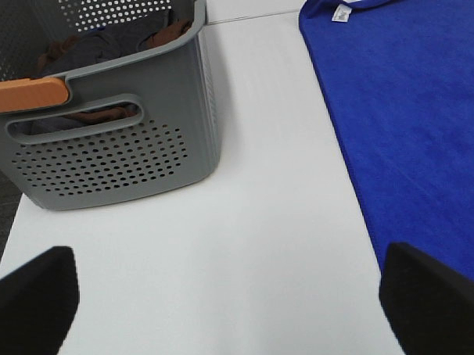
What is the forward (approach-axis) distance from the jaw tips to the orange handle in mm? Leave out the unit.
=> 204
Homework: in the wrist camera image, how far above or below the gripper axis is the orange handle in mm? Leave out the unit. Positive means down.
=> -21
left or right of the jaws: the orange handle
=> left
